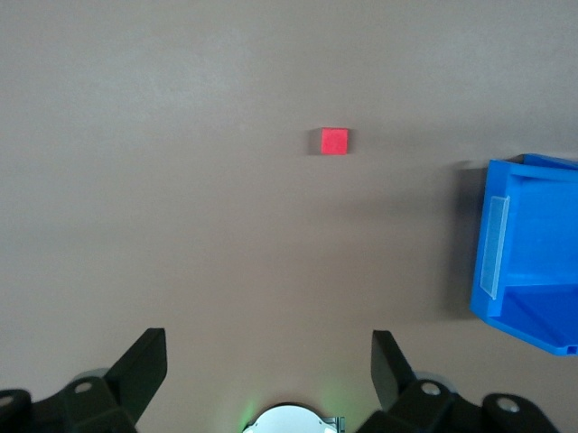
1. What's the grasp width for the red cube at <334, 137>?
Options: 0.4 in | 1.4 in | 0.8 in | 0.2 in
1.4 in
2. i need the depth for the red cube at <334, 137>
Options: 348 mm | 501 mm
501 mm
